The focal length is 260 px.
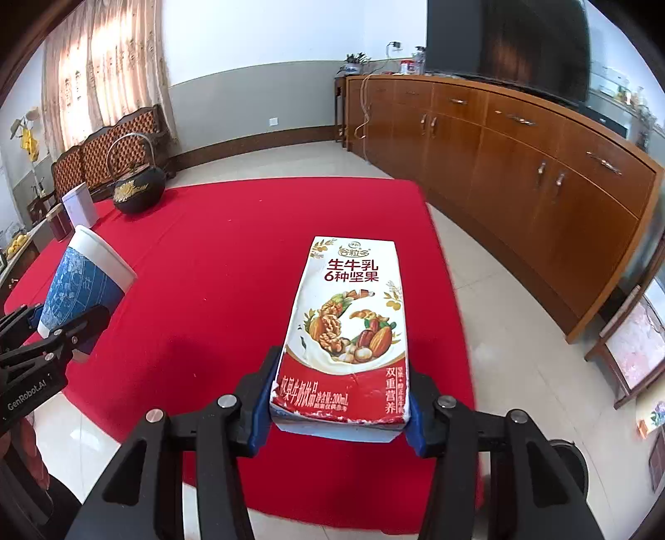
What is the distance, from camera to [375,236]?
0.324 metres

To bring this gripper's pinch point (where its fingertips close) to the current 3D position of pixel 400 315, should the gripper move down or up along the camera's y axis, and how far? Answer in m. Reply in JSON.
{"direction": "up", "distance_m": 0.024}

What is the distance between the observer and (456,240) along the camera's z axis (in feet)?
3.637

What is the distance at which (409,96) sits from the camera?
3.757 feet

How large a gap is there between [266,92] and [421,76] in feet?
5.545

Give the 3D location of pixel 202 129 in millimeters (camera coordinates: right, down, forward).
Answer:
(-1337, -1585, 1956)

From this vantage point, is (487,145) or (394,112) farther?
(394,112)

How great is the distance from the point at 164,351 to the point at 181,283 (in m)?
0.099

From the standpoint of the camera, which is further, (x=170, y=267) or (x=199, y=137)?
(x=199, y=137)

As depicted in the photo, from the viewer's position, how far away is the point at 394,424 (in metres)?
0.076

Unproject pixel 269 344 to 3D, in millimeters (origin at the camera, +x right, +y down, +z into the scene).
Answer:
(-56, 50, 210)

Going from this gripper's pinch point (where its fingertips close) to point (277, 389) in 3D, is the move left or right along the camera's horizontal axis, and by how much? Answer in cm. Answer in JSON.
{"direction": "left", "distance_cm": 2.2}

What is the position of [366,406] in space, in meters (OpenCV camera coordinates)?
(0.011, 0.041, 0.080)

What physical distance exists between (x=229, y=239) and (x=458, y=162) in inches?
45.73

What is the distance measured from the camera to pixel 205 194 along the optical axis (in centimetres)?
46.6

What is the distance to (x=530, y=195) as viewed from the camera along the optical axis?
0.720 meters

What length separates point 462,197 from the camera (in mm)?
1100

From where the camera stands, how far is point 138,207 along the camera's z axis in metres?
0.426

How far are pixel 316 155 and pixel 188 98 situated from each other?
4.873ft

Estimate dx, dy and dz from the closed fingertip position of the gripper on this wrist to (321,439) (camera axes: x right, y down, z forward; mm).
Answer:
(-11, 68, 23)

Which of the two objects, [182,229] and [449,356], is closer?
[449,356]

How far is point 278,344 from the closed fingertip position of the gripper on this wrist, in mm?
96

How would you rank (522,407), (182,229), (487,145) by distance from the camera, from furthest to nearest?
(487,145) → (522,407) → (182,229)

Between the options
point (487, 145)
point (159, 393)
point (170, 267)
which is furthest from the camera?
point (487, 145)

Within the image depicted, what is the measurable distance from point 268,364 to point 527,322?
100.4 centimetres

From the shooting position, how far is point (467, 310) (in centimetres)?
80.9

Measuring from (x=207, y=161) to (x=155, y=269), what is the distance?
100.91 inches
